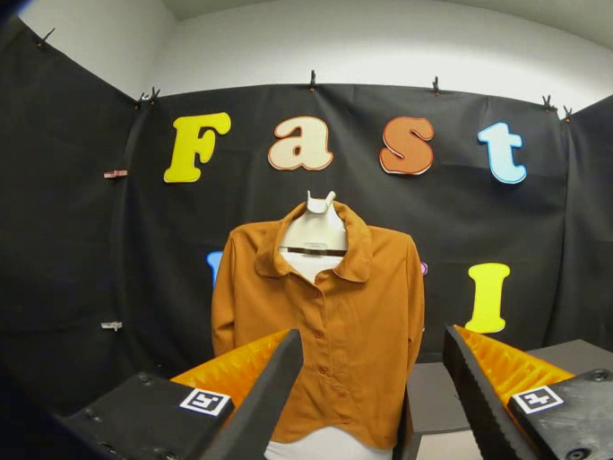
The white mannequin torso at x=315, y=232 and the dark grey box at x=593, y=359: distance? 775 millimeters
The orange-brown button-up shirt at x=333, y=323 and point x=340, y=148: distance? 703 millimeters
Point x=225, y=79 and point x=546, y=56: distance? 1820 millimeters
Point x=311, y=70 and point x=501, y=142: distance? 899 millimeters
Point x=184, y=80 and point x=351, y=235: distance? 1485 millimeters
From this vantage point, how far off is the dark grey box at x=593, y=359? 375 millimeters
